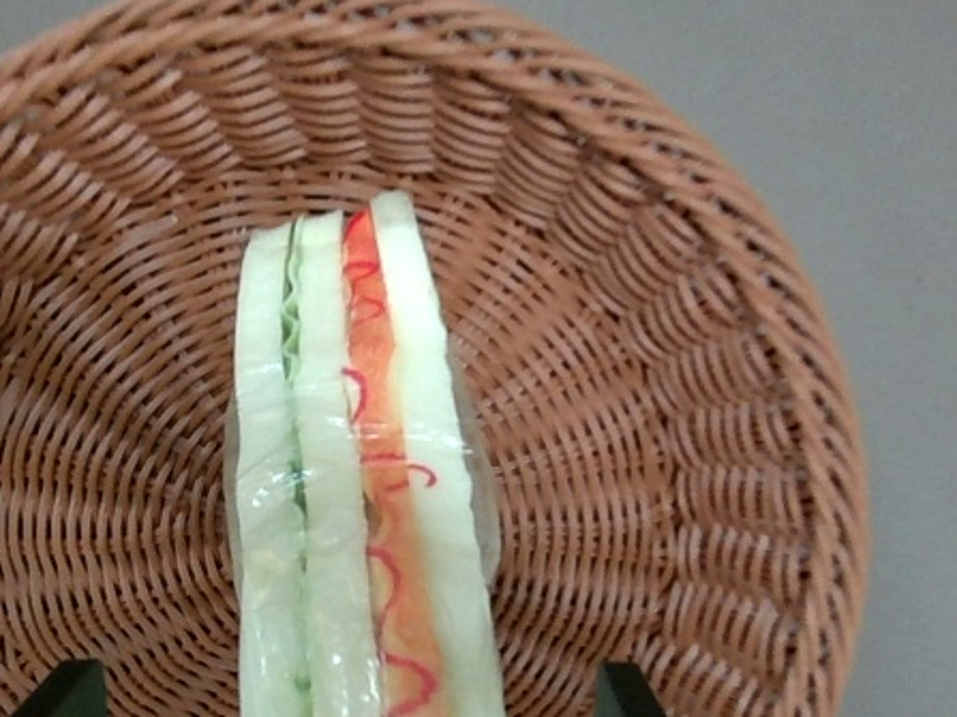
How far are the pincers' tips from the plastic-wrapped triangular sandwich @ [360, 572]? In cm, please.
2.2

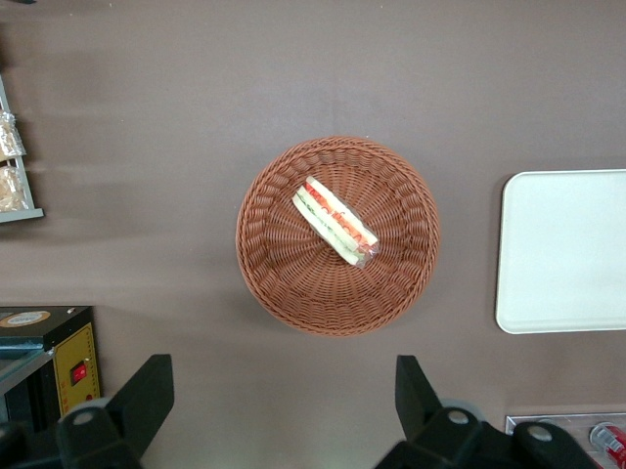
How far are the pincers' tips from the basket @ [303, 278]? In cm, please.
43.3

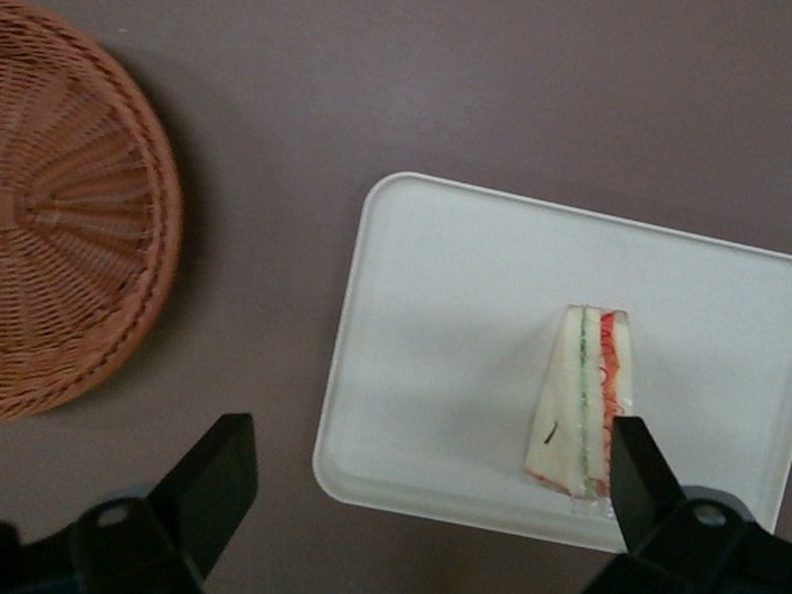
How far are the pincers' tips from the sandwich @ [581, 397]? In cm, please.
30.9

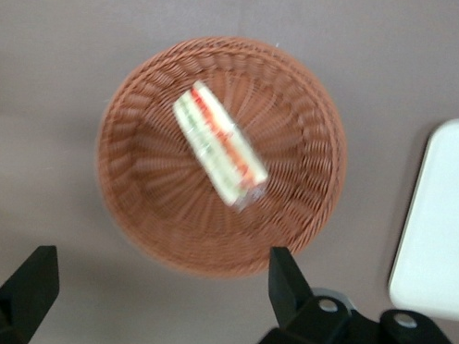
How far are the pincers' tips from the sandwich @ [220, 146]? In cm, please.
21.4

